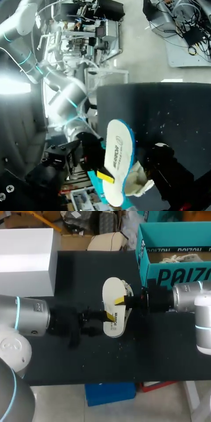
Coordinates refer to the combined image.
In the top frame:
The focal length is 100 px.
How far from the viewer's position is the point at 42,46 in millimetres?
3290

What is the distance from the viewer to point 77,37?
5.201ft

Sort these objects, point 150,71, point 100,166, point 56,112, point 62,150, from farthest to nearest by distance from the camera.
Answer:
point 150,71, point 56,112, point 100,166, point 62,150

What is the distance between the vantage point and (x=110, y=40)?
156.9 centimetres

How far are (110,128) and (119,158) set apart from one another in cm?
5.0

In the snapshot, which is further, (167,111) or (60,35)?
(60,35)

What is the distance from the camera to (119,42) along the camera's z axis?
150.5cm

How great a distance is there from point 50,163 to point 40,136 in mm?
5655

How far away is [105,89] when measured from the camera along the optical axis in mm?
554

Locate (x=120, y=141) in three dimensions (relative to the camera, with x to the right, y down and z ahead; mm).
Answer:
(21, 51, 129)

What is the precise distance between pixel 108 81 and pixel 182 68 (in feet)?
5.47

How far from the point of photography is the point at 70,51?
10.397 feet

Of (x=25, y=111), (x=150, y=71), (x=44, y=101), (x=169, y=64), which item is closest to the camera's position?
(x=169, y=64)

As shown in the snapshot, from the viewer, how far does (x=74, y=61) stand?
419.1 cm

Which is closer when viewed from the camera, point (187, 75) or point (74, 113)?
point (74, 113)

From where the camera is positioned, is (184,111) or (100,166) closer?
(184,111)

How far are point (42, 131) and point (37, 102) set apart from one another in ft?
5.43

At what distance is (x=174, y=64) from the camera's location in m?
0.67

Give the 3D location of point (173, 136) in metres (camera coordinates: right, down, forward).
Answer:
(0.164, 0.075, 0.186)

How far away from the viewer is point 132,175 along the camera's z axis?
0.791 feet

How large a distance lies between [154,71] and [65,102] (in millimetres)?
1054

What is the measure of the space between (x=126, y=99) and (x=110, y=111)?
164 mm

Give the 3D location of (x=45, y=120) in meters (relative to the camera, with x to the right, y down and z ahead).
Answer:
(-3.306, 0.799, 4.607)
